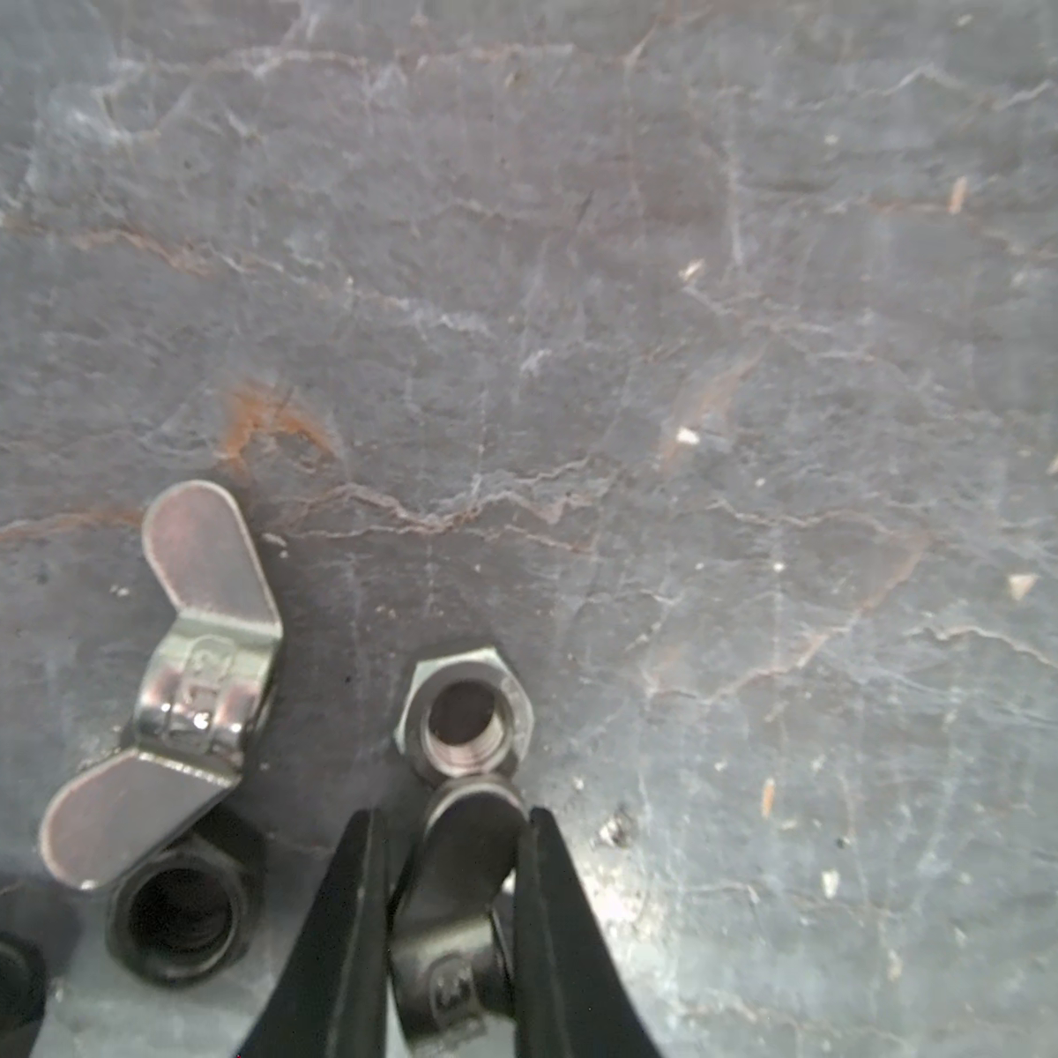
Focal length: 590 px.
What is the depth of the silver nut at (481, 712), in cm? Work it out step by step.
Physical span: about 2.2 cm
Edge pixels: (398, 723), (530, 707)
Span in the image = sqrt((530 - 398)^2 + (723 - 707)^2) = 133 px
Depth = focal length * physical span / span in the image = 590 * 2.2 / 133 = 9.8 cm
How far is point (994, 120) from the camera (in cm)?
11.4
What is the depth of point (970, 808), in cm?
11.9
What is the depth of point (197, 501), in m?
0.09
